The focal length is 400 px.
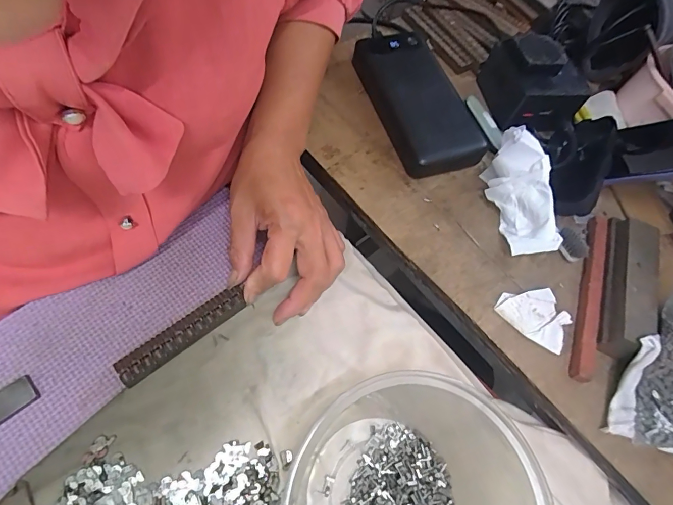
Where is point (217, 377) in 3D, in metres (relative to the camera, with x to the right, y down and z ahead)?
(-0.084, 0.088, 0.280)

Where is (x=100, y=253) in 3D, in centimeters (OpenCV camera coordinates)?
(-17.3, 0.1, 28.8)

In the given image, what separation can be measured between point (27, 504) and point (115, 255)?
0.156m

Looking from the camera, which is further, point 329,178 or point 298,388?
point 329,178

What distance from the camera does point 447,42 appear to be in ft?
1.411

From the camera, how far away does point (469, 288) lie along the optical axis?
314mm

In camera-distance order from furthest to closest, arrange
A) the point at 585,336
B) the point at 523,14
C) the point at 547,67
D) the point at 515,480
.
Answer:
the point at 523,14
the point at 547,67
the point at 585,336
the point at 515,480

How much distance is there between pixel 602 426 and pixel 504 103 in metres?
0.283

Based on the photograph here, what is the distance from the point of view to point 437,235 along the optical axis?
0.330 metres

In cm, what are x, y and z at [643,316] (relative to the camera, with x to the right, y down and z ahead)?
(22.0, 4.6, 29.0)

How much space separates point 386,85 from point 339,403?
28.7 centimetres

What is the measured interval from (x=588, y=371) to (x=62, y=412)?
357 millimetres

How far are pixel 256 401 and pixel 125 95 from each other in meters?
0.205

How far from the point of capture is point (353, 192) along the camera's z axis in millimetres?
337

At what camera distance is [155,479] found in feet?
0.803

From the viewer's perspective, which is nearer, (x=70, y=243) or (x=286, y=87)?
(x=70, y=243)

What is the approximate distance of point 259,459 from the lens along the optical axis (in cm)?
26.0

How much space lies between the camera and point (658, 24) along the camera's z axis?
14.01 inches

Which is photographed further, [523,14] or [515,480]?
[523,14]

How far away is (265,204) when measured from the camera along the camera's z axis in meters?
0.275

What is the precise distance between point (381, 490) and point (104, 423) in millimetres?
187

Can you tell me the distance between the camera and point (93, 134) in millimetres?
208

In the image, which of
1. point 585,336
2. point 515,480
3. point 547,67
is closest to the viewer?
point 515,480
